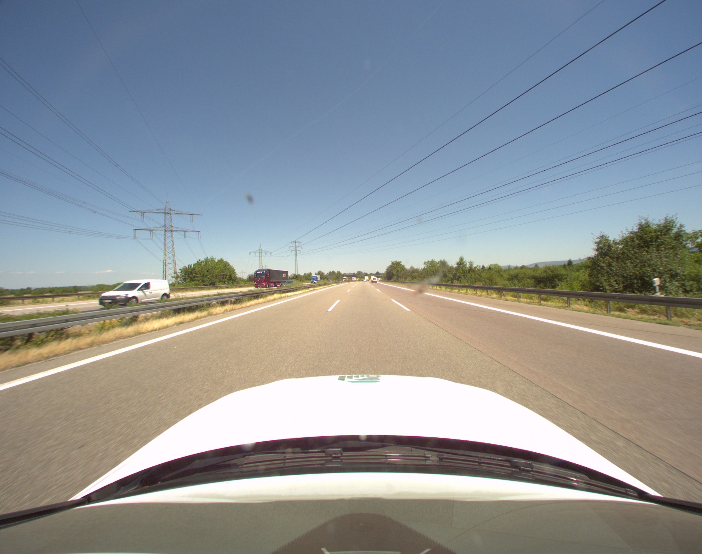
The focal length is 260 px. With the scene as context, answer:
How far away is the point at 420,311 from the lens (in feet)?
38.8

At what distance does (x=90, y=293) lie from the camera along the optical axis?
25.3 metres

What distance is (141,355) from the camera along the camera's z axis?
5533 millimetres

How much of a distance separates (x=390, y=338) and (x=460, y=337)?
5.68ft

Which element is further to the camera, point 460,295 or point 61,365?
point 460,295

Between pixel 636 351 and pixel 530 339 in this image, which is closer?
pixel 636 351

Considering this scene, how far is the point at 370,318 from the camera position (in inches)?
390

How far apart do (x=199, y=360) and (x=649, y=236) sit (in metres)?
19.4

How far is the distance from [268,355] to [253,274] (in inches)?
3090

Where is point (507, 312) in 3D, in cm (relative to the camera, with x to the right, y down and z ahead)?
(649, 155, 1122)

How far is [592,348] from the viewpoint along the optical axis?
5.37 metres

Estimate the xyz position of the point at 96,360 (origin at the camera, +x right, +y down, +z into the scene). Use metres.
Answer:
(-5.19, 1.68, 5.27)

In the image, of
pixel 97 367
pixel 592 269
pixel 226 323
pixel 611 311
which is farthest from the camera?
pixel 592 269

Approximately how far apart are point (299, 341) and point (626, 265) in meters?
16.6

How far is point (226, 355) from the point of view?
5.34 meters

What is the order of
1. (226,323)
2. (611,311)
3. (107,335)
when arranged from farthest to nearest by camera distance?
(611,311), (226,323), (107,335)

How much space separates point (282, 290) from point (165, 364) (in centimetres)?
2167

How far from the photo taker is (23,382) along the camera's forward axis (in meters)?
4.14

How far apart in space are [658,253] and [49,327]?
75.7 ft

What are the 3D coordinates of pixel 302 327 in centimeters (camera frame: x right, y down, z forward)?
(-165, 161, 815)

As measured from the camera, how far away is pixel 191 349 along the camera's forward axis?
590 cm

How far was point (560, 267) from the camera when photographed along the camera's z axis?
19.5 m

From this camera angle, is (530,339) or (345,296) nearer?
(530,339)
